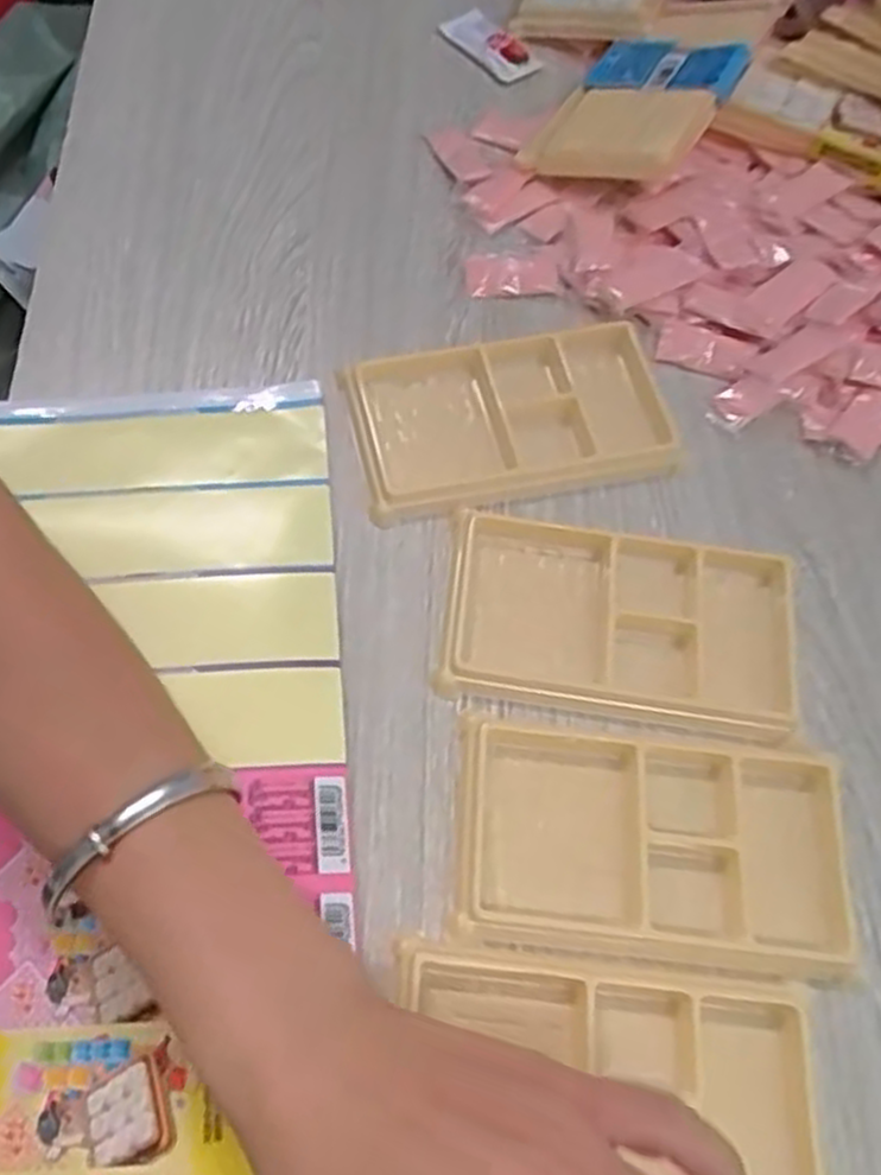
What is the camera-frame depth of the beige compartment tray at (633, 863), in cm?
32.8
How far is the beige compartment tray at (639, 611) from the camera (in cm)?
36.3
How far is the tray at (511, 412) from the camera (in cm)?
39.6
